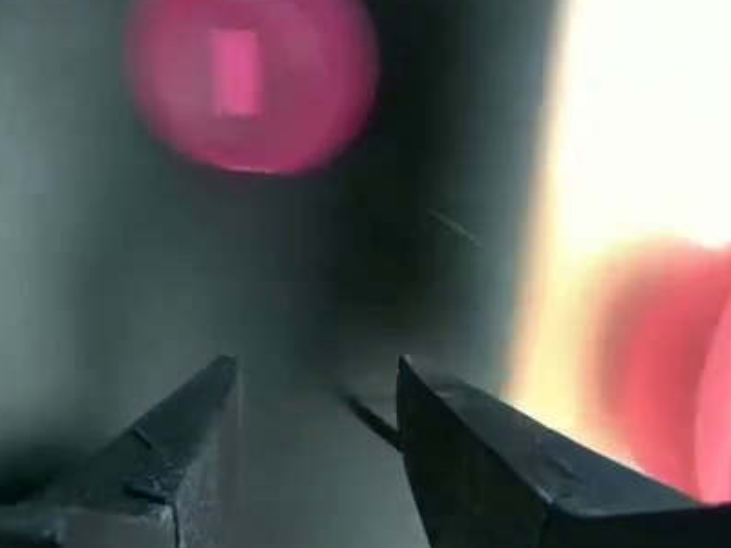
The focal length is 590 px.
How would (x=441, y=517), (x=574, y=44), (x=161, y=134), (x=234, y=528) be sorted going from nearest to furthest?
(x=441, y=517) < (x=574, y=44) < (x=161, y=134) < (x=234, y=528)

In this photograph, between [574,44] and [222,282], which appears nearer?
[574,44]

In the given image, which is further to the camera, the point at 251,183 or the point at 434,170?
the point at 434,170

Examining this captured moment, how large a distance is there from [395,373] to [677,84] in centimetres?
22.7

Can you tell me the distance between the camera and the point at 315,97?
36.5 centimetres

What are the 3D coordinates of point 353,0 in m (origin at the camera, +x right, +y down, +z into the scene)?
(-0.008, -0.168, 0.372)

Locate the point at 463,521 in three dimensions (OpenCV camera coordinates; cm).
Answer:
(1.3, 3.4, 8.2)

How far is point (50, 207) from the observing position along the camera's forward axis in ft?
1.026

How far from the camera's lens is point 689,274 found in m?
0.293

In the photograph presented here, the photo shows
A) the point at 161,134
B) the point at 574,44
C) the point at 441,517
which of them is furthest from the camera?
the point at 161,134

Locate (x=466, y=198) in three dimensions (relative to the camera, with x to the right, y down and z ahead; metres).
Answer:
(0.066, -0.051, 0.420)

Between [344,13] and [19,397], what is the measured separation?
284 mm

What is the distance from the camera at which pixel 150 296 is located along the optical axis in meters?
0.340

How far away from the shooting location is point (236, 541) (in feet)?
1.236

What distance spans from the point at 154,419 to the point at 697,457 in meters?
0.232

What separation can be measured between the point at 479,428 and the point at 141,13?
0.325m

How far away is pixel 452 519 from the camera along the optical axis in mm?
87

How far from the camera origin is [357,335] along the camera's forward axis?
0.397 m

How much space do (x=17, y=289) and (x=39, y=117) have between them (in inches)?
3.78

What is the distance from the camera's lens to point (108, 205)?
0.325m

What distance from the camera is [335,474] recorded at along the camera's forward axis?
40.1cm

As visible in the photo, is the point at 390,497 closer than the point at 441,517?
No
